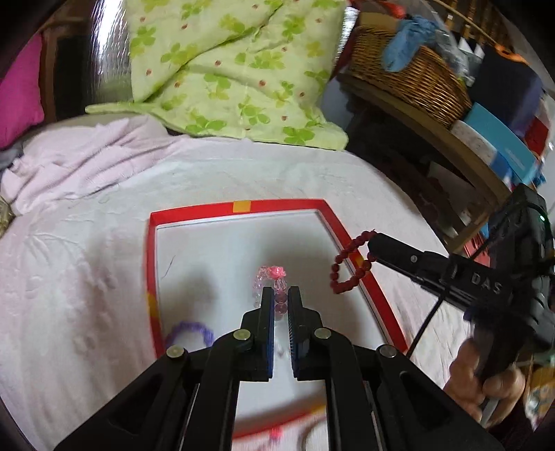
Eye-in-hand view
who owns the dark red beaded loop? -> can't tell from the photo
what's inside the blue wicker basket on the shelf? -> the wicker basket is brown rather than blue, and it looks like it has cloth items in it.
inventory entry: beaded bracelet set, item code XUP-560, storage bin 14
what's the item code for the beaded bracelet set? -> the item code is XUP-560.
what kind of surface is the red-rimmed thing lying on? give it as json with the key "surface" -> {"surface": "white fabric, like a bedsheet"}
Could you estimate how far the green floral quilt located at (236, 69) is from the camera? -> 504 mm
